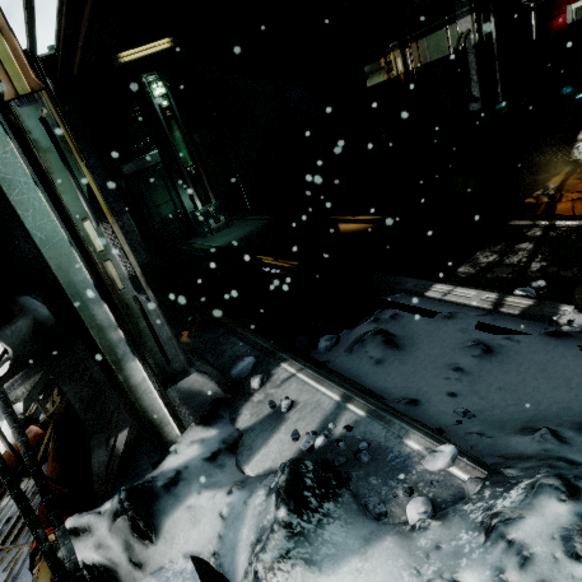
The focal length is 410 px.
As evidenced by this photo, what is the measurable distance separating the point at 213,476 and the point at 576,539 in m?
1.54

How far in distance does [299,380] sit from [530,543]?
167cm

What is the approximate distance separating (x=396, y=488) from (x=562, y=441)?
780mm

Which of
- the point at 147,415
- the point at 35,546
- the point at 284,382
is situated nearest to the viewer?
the point at 35,546

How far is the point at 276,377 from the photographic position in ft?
9.34

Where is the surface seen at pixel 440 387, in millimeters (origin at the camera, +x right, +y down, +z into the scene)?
(970, 657, 2776)

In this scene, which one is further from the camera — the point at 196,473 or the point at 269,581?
the point at 196,473

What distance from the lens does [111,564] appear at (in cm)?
169

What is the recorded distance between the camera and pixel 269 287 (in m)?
5.80

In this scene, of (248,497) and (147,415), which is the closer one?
(248,497)

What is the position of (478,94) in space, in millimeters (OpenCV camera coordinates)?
(3595, -3780, 8791)

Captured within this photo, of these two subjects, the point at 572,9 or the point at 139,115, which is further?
the point at 139,115

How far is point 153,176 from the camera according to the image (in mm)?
10600

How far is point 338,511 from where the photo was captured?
1.67 metres

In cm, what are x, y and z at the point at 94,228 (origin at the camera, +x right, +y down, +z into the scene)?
(-100, -31, 201)

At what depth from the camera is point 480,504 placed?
5.01 feet

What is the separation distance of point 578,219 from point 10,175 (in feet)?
16.4

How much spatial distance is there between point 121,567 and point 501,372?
2.52 m

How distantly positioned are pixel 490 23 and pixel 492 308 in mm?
7314

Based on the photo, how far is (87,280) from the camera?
6.77ft

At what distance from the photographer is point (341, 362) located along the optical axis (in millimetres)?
3389

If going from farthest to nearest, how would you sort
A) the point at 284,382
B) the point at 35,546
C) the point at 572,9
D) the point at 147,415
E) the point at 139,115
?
1. the point at 139,115
2. the point at 572,9
3. the point at 284,382
4. the point at 147,415
5. the point at 35,546

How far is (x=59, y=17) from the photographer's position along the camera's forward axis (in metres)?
5.14
